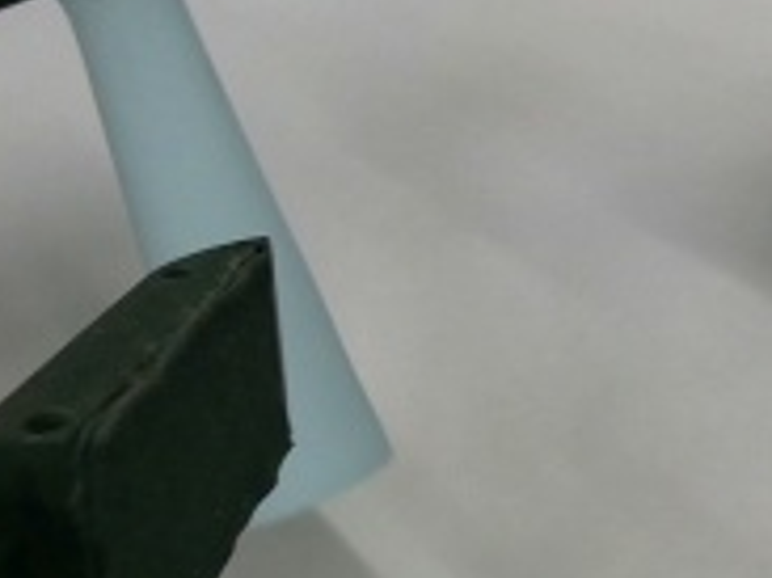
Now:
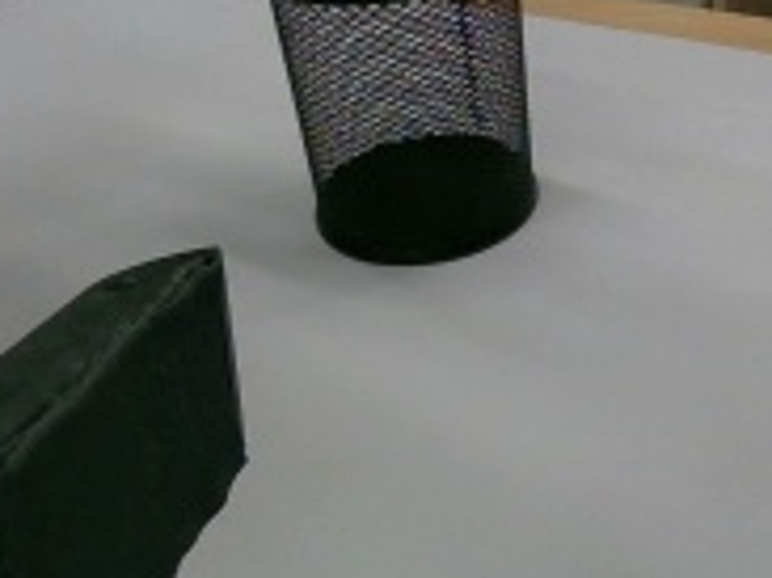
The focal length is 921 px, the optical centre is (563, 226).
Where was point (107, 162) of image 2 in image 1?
[519, 93]
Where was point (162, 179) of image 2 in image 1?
[588, 126]
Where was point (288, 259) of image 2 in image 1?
[769, 271]
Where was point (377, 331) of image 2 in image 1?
out of view
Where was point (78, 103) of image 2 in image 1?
[474, 8]
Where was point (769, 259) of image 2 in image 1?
out of view
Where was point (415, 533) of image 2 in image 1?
out of view
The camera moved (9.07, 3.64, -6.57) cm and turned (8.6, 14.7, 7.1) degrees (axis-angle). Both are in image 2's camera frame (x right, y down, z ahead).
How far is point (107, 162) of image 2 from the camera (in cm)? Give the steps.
Match in image 1: (519, 93)
Lens distortion: small
Corrected for the turn = (519, 93) rotated by (-8.6, -14.7, -7.1) degrees = (267, 251)
Shift in x = 267 - 107 = 160 px
Pixels from centre = 267 - 563 = -296 px
Depth = (focal length × move right - pixels from centre × move ahead) / shift = (921 × 9.07 - (-296) × (-6.57)) / 160 = (8353.47 - 1944.72) / 160 = 6408.75 / 160 = 40.1 cm
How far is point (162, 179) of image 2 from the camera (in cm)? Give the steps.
Match in image 1: (588, 126)
Lens distortion: small
Corrected for the turn = (588, 126) rotated by (-8.6, -14.7, -7.1) degrees = (344, 277)
Shift in x = 344 - 162 = 182 px
Pixels from centre = 344 - 563 = -219 px
Depth = (focal length × move right - pixels from centre × move ahead) / shift = (921 × 9.07 - (-219) × (-6.57)) / 182 = (8353.47 - 1438.83) / 182 = 6914.64 / 182 = 38.0 cm
